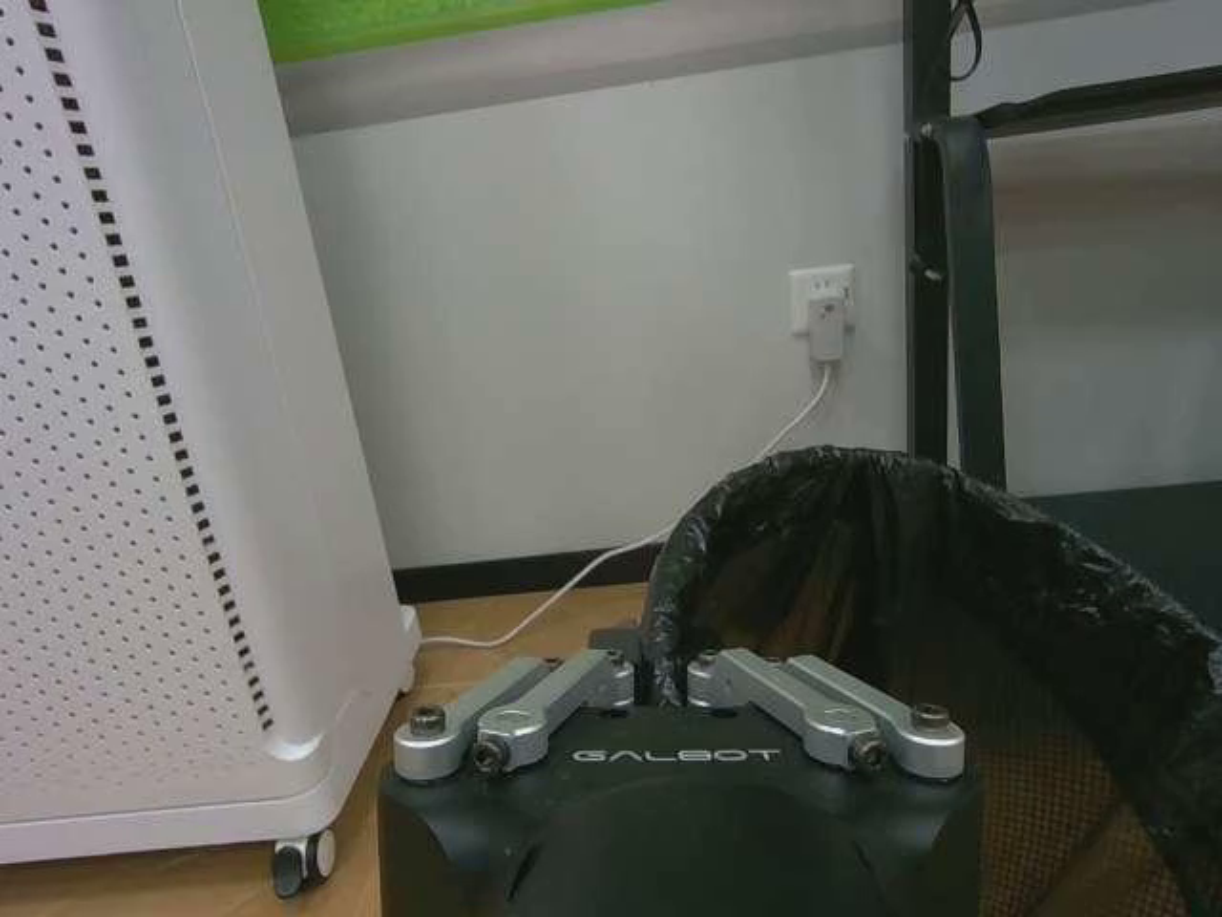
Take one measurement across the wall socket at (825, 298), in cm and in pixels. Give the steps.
Real span: about 8.1 cm
Edge pixels: (792, 300), (853, 298)
Apparent span = sqrt((853 - 792)^2 + (300 - 298)^2) = 61 px
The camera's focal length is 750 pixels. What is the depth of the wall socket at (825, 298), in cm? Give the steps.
Distance from the camera = focal length * real span / apparent span = 750 * 8.1 / 61 = 99.6 cm
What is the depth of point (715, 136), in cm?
96.0
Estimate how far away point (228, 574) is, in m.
0.587
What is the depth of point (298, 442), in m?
0.685
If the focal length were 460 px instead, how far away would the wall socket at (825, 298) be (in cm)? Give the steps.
Distance from the camera = focal length * real span / apparent span = 460 * 8.1 / 61 = 61.1 cm
